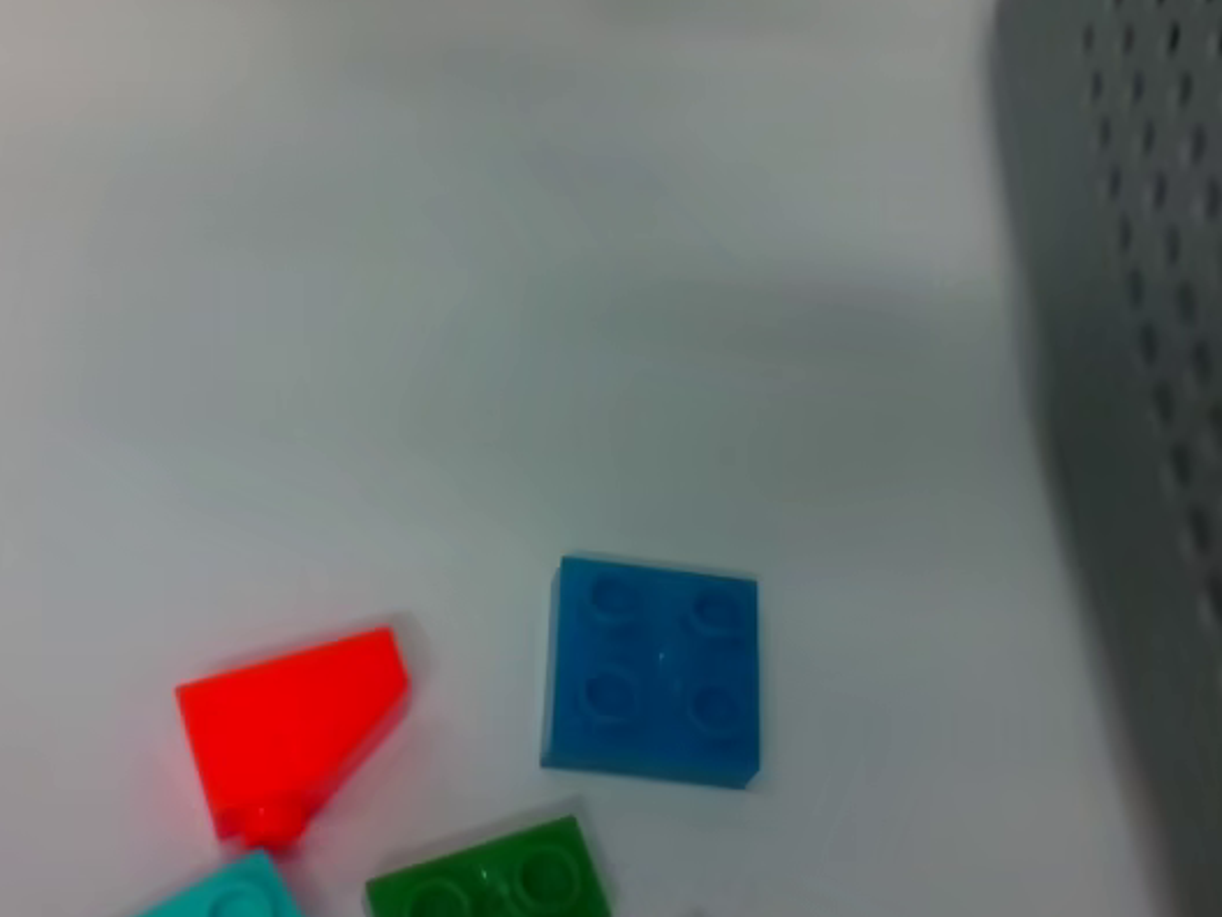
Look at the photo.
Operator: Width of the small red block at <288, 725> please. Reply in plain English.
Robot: For the small red block at <288, 725>, the width is 2.7 cm.
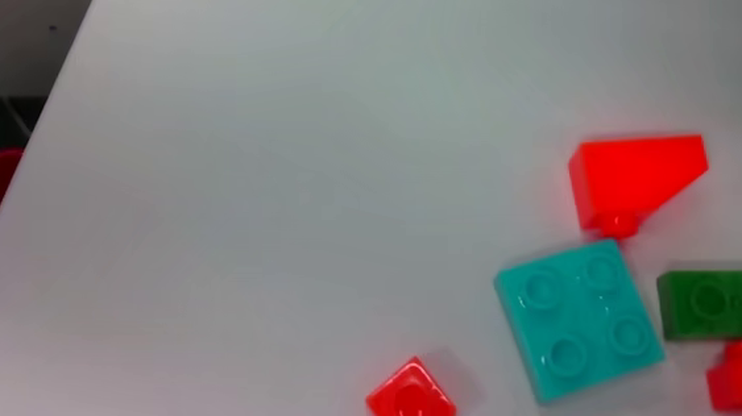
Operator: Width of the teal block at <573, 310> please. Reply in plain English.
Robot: For the teal block at <573, 310>, the width is 3.1 cm.
